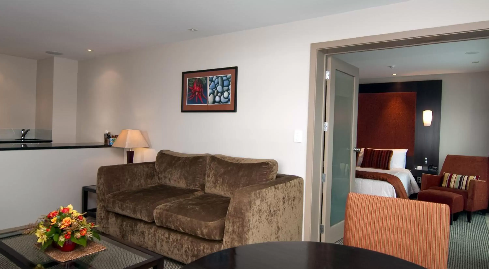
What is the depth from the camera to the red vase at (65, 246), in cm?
209.4
